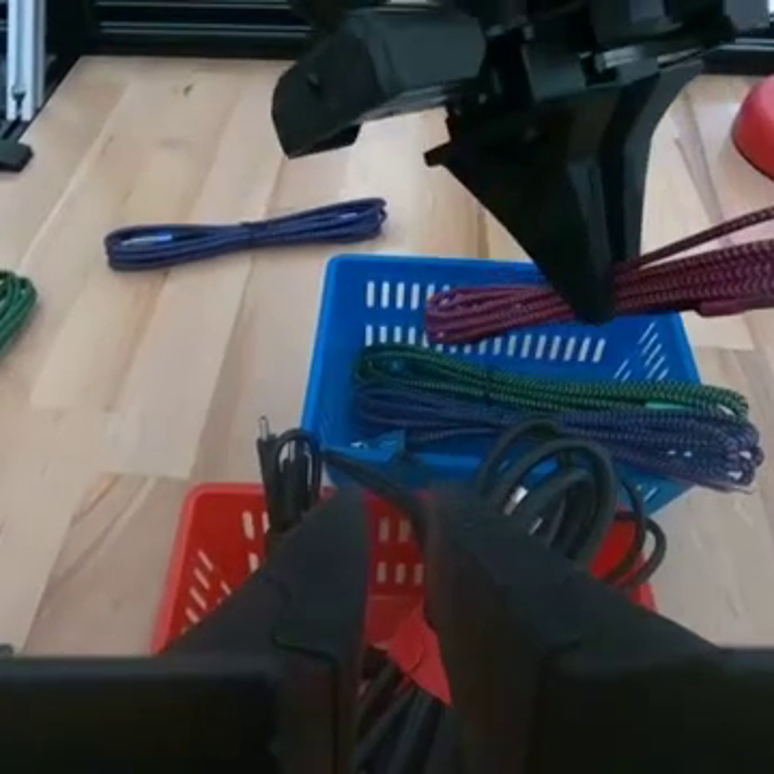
Q1. Which way should the camera pan to push the red basket at pixel (218, 551) out of the frame as quickly as possible: right or left?
Options: left | right
A1. right

Q2. Which half of the photo should I crop off to remove the part of the red basket at pixel (218, 551), right or left?
Options: right | left
A2. left

